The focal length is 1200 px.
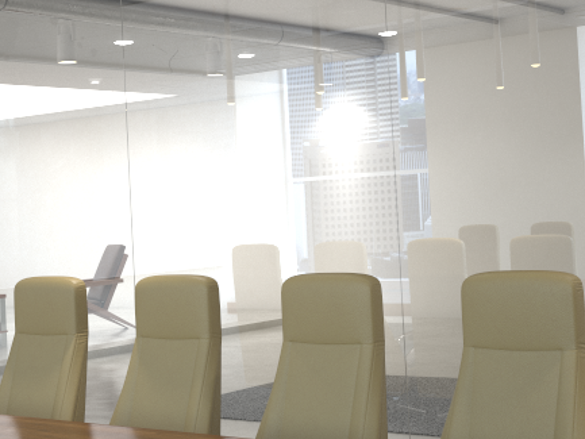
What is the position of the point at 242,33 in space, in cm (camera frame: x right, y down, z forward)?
(-29, -110, 701)

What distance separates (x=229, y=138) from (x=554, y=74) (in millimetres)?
2111

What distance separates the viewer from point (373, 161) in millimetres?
6477

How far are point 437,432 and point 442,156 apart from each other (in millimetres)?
1446

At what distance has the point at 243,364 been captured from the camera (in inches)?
279

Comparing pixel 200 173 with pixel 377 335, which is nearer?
pixel 377 335

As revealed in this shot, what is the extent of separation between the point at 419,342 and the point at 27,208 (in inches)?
126

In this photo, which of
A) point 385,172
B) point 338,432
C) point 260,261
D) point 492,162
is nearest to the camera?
point 338,432

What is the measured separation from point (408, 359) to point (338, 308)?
79.6 inches

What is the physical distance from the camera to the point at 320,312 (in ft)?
14.8

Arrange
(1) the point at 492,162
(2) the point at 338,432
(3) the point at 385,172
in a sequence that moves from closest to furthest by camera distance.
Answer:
(2) the point at 338,432
(1) the point at 492,162
(3) the point at 385,172

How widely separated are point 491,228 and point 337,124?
3.60 feet

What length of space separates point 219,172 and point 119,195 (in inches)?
33.9

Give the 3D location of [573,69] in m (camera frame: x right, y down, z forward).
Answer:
(1.36, -0.72, 5.75)

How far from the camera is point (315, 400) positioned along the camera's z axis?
4480mm

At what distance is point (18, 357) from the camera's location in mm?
5557

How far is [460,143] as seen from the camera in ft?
20.2

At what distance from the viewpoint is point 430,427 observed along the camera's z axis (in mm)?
6328

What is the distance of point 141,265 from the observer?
7587mm

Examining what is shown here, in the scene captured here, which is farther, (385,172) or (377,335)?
(385,172)

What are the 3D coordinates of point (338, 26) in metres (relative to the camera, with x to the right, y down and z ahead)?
(0.25, -1.07, 6.58)

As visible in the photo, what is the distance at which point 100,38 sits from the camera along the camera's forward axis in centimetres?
774

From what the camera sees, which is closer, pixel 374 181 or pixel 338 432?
pixel 338 432
